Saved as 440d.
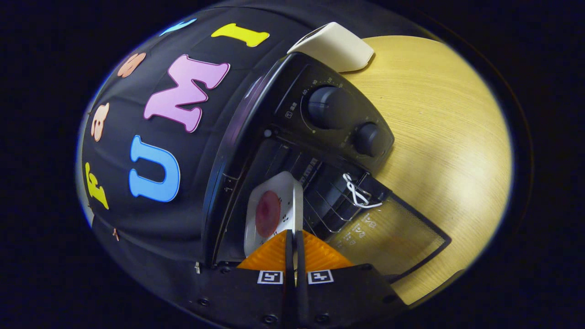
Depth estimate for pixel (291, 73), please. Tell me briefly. The photo places pixel (291, 73) at a depth of 8 centimetres.
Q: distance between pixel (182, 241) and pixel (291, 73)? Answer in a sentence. A string stretched from pixel (182, 241) to pixel (291, 73) would measure 95 centimetres.
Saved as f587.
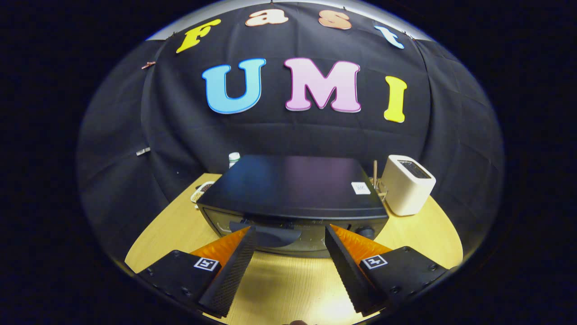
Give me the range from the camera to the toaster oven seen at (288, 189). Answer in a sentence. From the lens, the toaster oven seen at (288, 189) is about 27 centimetres away.
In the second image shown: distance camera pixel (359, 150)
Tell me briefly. Pixel (359, 150) appears at a camera distance of 74 centimetres.
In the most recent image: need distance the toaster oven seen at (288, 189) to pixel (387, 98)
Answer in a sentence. The toaster oven seen at (288, 189) and pixel (387, 98) sit about 78 centimetres from each other.
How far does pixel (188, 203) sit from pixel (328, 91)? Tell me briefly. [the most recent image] distance from pixel (328, 91) to pixel (188, 203) is roughly 84 centimetres
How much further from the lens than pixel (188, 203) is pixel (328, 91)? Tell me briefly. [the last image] Relative to pixel (188, 203), pixel (328, 91) is further back by 12 centimetres.
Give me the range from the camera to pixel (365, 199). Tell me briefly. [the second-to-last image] Measured from the camera, pixel (365, 199) is 15 centimetres away.
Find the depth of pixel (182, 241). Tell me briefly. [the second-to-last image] Pixel (182, 241) appears at a camera distance of 56 centimetres.
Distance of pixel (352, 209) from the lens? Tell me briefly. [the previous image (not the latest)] Pixel (352, 209) appears at a camera distance of 17 centimetres.
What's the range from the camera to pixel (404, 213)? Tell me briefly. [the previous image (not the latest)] Pixel (404, 213) lies at roughly 15 centimetres from the camera.
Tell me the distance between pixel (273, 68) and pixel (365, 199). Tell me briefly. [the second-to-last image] The distance from pixel (273, 68) to pixel (365, 199) is 17 centimetres.
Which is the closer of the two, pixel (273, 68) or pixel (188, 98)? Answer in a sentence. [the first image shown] Between pixel (273, 68) and pixel (188, 98), the one closer to the camera is pixel (273, 68).
